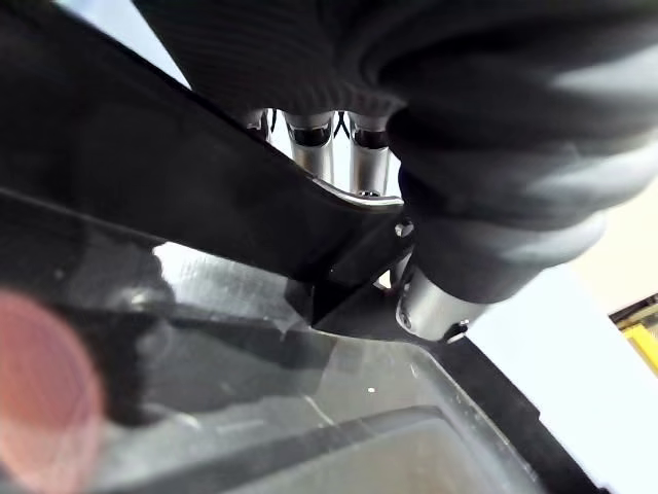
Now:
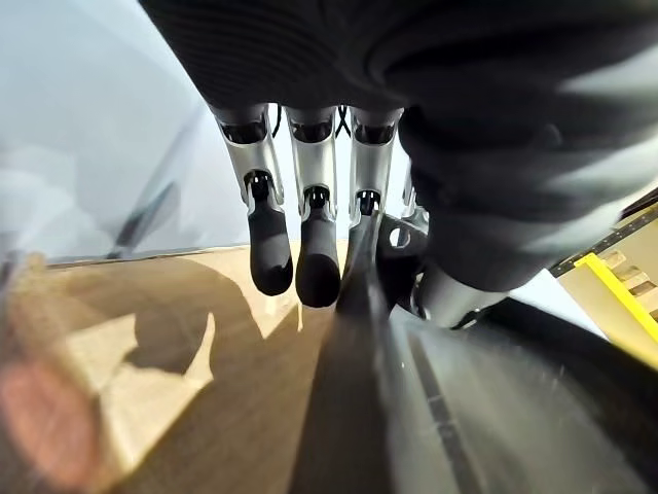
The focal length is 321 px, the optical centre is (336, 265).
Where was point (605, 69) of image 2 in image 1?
on the gripper
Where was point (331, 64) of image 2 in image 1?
on the gripper
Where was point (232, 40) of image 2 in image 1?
on the gripper
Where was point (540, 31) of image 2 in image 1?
on the gripper
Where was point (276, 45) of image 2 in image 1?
on the gripper
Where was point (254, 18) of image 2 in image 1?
on the gripper
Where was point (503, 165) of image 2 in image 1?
on the gripper
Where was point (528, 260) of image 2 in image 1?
on the gripper
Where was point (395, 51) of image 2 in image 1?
on the gripper
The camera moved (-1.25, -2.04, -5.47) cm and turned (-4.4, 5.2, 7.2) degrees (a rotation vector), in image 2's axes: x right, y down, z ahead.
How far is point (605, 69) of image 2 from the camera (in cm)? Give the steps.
Match in image 1: it moves with the camera, so can't triangulate
Depth by eye ≈ 4.1 cm
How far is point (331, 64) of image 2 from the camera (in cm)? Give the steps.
Match in image 1: it moves with the camera, so can't triangulate
Depth by eye ≈ 6.4 cm
